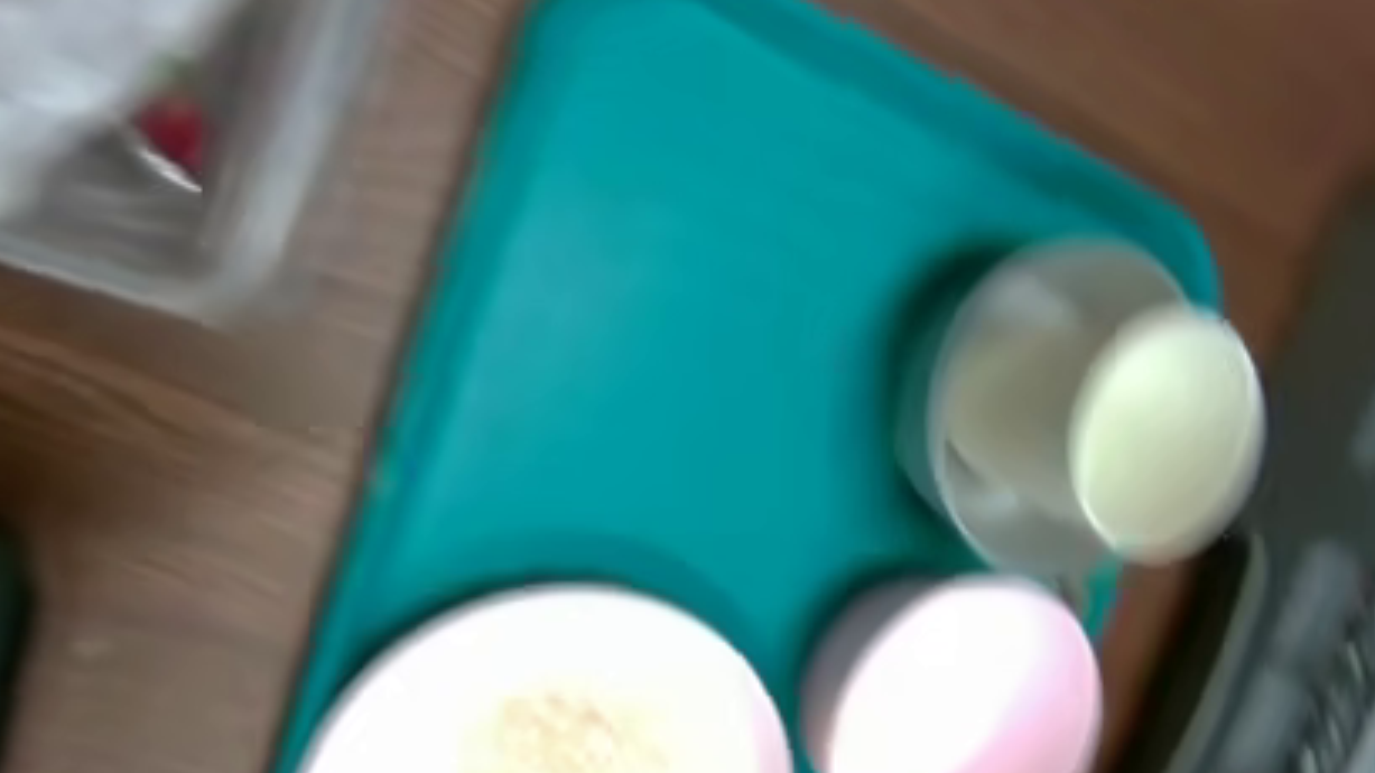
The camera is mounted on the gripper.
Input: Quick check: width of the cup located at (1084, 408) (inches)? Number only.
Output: 4.4
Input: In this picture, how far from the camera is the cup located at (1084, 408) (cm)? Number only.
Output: 33.6
